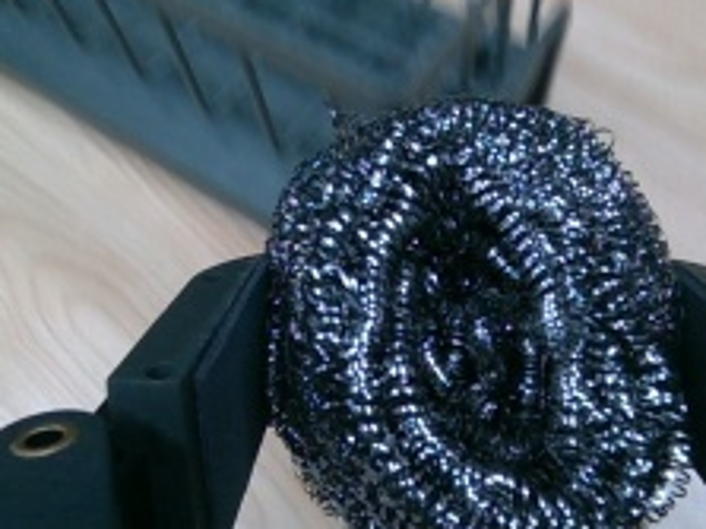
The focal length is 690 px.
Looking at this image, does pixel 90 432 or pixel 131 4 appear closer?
pixel 90 432

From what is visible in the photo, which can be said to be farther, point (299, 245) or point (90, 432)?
point (299, 245)

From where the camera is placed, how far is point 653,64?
0.265 meters

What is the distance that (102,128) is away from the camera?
0.265 metres

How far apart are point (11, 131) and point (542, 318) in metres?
0.257

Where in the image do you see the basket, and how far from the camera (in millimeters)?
(264,49), 154 millimeters

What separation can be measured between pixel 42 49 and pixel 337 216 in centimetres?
22.8

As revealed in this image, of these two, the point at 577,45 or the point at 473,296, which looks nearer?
the point at 473,296

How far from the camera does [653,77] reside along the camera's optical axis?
262 millimetres

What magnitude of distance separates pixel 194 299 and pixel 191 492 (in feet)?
0.084

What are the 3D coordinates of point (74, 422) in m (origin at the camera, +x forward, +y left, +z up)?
(0.072, 0.028, -0.016)

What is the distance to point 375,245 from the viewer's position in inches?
3.46

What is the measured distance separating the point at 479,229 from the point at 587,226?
0.014 metres

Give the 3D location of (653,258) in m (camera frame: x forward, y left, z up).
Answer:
(0.086, -0.039, 0.001)

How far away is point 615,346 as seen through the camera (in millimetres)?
82

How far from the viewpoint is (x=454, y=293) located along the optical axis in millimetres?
88

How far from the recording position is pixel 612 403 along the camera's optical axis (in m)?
0.080

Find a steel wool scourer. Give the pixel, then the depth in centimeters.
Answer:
[476, 337], 8.6 centimeters

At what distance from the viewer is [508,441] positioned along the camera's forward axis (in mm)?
81
